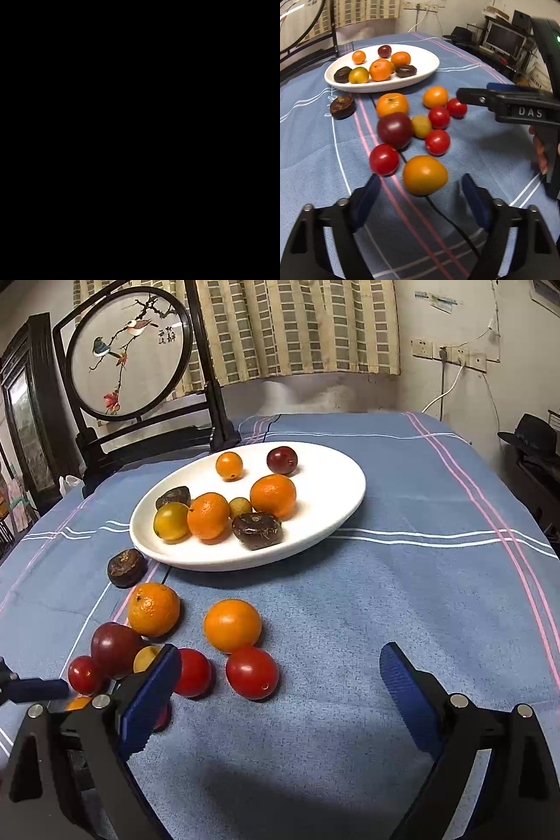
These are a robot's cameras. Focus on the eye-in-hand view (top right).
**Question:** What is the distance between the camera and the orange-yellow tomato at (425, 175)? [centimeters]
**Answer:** 10.4 cm

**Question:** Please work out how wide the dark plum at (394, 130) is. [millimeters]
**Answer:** 37 mm

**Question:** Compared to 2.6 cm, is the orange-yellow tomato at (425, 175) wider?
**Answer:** Yes

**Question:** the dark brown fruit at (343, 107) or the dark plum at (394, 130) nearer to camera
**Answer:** The dark plum

